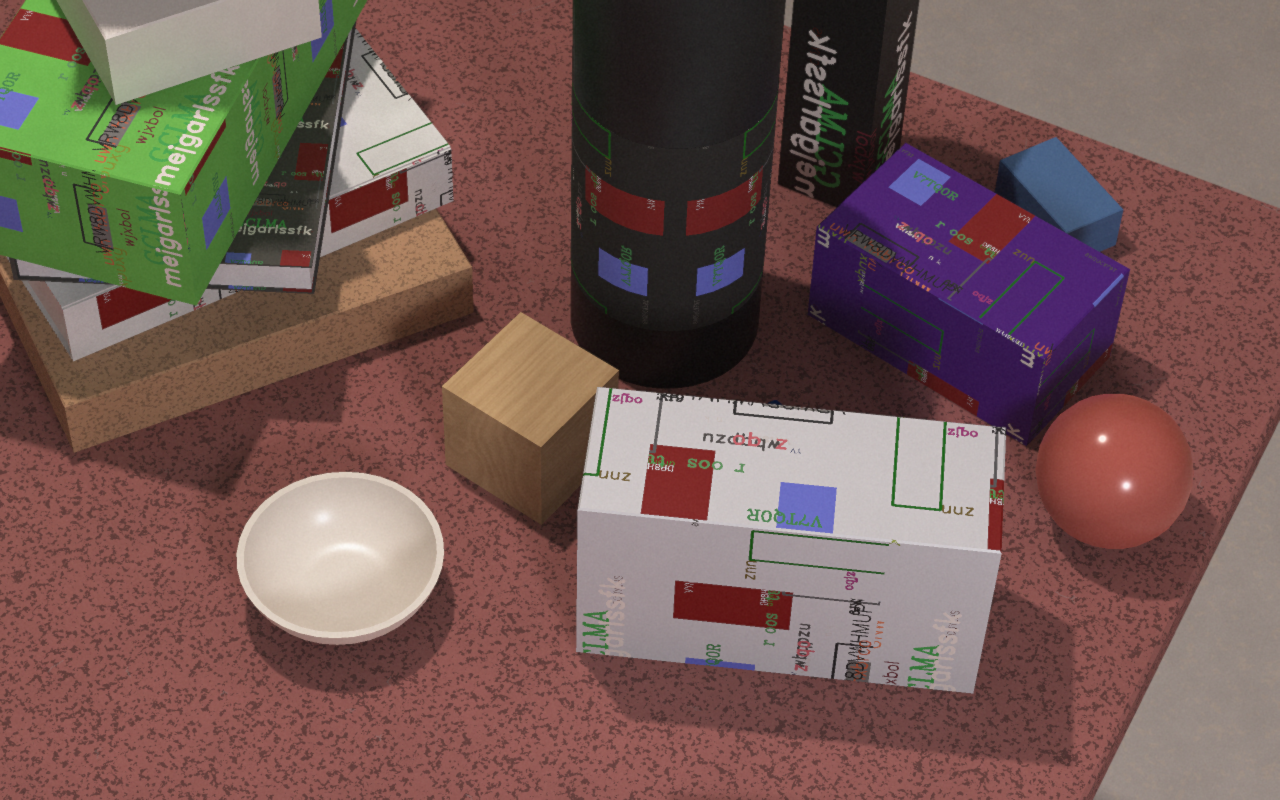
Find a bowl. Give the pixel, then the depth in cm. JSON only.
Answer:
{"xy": [340, 557], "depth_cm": 122.8}

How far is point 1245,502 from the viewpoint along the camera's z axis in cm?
221.6

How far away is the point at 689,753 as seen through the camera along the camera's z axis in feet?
3.849

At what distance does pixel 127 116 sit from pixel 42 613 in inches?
8.44

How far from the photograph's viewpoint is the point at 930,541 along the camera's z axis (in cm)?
112.1

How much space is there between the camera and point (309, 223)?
1.241 m

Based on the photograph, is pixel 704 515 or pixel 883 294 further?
pixel 883 294

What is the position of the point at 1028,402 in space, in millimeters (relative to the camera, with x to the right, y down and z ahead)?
(172, 1, 1260)

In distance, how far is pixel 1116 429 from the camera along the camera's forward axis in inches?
47.34

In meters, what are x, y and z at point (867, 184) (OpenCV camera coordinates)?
(0.104, -0.098, 1.298)

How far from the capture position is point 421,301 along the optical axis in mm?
1301

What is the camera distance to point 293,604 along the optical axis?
1.211 m

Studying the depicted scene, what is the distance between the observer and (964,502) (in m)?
1.134

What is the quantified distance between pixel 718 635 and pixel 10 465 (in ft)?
1.078

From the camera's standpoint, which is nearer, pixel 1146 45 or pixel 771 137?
pixel 771 137

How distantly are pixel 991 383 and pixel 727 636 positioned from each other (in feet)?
0.597

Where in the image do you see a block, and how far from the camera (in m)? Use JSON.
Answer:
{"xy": [1060, 193], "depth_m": 1.347}

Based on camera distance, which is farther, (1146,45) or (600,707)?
(1146,45)

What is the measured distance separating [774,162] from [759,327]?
108mm
